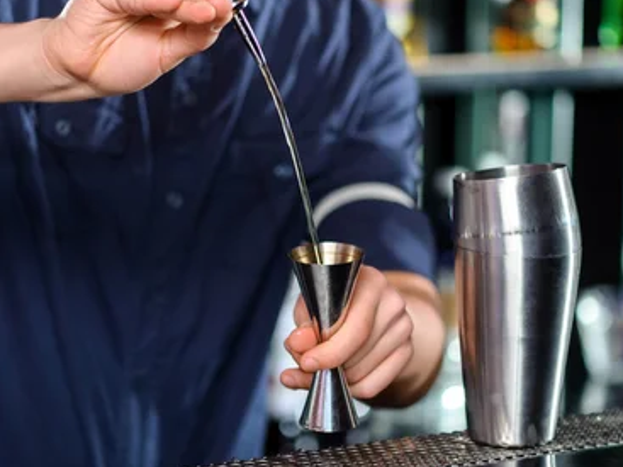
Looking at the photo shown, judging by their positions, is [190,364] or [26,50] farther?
[190,364]

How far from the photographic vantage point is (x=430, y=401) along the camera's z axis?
2660 mm

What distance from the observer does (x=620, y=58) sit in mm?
2731

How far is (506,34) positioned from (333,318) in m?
1.84

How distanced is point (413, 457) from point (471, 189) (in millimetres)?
228

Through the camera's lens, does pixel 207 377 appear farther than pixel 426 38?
No

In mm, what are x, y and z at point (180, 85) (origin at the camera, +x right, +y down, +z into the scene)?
(-165, -186, 1696)

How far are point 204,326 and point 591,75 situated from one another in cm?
126

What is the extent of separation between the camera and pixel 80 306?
1687mm

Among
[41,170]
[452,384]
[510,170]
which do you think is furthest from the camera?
[452,384]

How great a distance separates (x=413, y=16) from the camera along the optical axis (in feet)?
8.89

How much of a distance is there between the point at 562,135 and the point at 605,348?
485 millimetres

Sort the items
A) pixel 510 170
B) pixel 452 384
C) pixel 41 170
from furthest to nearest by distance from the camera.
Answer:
pixel 452 384 > pixel 41 170 > pixel 510 170

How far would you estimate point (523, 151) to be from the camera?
9.77 feet

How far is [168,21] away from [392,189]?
21.5 inches

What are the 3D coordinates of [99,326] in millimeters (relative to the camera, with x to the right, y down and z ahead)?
(-267, 117, 1697)

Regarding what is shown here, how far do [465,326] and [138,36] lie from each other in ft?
1.22

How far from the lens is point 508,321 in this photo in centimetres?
112

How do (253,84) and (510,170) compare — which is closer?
(510,170)

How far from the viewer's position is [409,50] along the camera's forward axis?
2.66 m

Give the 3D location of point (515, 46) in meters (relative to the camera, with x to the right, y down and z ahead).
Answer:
(0.43, -0.39, 2.81)

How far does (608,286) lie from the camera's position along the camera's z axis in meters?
3.07

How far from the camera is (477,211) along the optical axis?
1104 millimetres
